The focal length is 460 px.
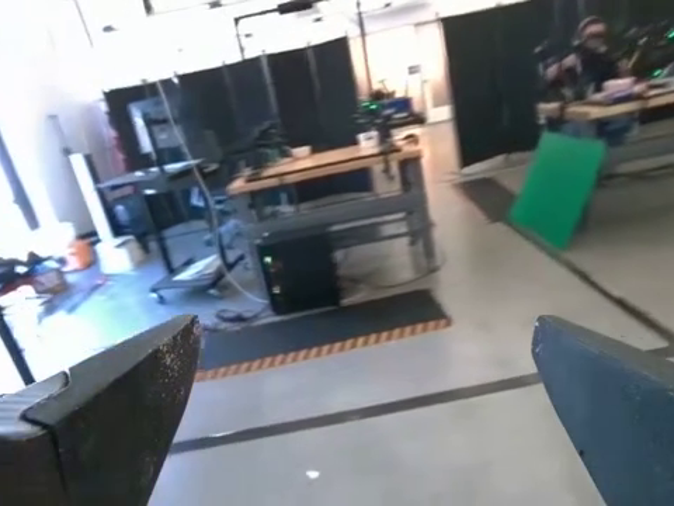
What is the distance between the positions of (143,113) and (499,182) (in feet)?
11.742

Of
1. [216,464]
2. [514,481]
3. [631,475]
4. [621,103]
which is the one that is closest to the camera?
[631,475]

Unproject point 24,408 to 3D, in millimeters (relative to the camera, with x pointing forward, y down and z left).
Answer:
(61, 21, 43)

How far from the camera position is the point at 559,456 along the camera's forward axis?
1.569 m

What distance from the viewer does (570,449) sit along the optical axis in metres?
1.594

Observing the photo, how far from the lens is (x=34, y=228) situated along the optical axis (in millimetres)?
4780

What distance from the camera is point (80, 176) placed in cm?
487.7

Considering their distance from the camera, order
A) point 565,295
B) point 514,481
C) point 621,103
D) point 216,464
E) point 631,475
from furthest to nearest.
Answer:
1. point 621,103
2. point 565,295
3. point 216,464
4. point 514,481
5. point 631,475

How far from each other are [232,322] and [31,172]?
328.6 cm

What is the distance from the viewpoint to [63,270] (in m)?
4.958

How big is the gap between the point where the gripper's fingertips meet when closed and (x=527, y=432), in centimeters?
185.6

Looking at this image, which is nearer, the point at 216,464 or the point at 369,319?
the point at 216,464

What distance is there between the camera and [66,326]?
3.595 metres

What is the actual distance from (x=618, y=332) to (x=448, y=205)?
101.96 inches

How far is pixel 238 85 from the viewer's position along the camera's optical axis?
377.8 centimetres

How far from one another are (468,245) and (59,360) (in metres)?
3.065

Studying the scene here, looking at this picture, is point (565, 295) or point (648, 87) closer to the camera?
point (565, 295)

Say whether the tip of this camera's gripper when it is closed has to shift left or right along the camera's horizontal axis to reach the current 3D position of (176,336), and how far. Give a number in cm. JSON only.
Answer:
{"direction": "left", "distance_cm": 4.2}

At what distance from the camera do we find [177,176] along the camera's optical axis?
139.61 inches

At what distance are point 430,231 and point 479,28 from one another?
97.65 inches

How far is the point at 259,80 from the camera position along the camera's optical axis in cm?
379.0

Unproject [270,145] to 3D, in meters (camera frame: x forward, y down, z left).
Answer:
(3.636, -0.857, 0.535)

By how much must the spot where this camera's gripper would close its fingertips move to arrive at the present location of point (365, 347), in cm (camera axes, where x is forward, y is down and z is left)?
(236.4, 49.6, -14.6)

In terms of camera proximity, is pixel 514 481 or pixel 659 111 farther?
pixel 659 111

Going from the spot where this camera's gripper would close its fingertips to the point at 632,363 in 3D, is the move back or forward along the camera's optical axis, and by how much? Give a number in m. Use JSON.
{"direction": "back", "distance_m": 0.029}

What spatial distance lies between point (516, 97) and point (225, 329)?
11.901 ft

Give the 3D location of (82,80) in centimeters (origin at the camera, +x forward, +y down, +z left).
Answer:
(500.9, -191.9, 284.6)
